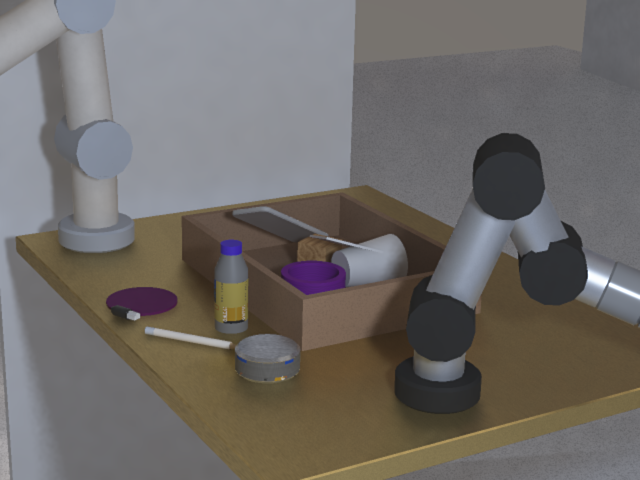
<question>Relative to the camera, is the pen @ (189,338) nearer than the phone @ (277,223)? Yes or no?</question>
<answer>Yes</answer>
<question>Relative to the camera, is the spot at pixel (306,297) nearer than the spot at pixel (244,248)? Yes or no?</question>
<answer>Yes</answer>
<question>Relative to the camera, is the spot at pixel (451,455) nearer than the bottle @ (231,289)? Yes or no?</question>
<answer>Yes</answer>
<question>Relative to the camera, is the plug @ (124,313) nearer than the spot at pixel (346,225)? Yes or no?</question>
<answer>Yes</answer>
